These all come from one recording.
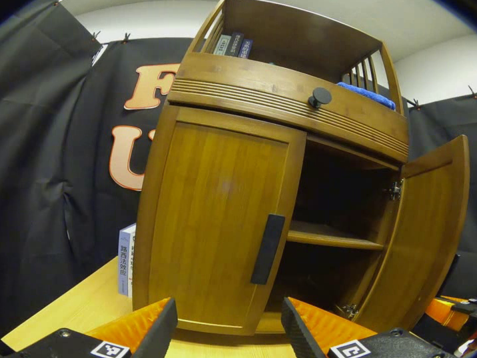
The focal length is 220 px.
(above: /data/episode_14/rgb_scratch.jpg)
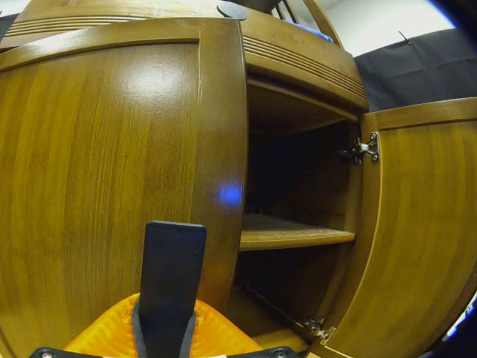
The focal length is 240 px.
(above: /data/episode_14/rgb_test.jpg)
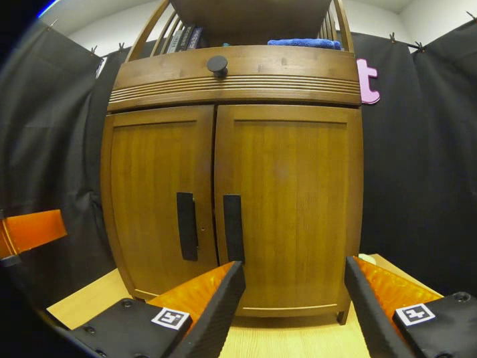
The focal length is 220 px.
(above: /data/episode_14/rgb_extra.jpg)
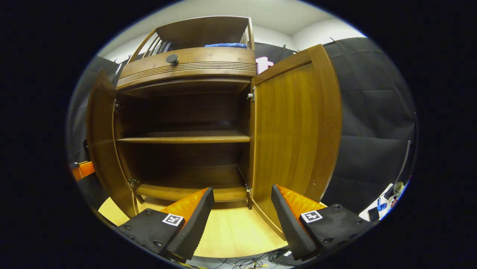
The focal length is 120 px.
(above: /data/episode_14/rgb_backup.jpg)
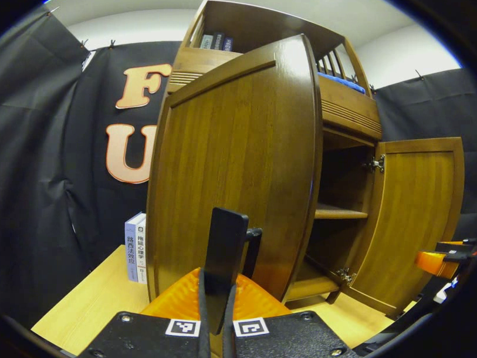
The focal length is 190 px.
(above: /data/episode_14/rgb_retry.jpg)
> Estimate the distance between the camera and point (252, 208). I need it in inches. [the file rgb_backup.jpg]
18.9
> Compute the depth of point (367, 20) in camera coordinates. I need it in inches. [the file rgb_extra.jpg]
38.1
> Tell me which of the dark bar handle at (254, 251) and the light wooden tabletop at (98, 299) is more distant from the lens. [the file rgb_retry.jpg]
light wooden tabletop
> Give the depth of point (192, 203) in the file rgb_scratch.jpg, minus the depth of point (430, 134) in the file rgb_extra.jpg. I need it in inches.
-17.6
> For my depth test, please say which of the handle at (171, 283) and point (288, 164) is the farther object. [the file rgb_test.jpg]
point (288, 164)
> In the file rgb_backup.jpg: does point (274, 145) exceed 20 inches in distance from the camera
no
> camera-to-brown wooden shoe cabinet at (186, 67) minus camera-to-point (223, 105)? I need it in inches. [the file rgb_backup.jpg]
-15.8
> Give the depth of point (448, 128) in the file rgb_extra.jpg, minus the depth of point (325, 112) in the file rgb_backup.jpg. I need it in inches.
20.7
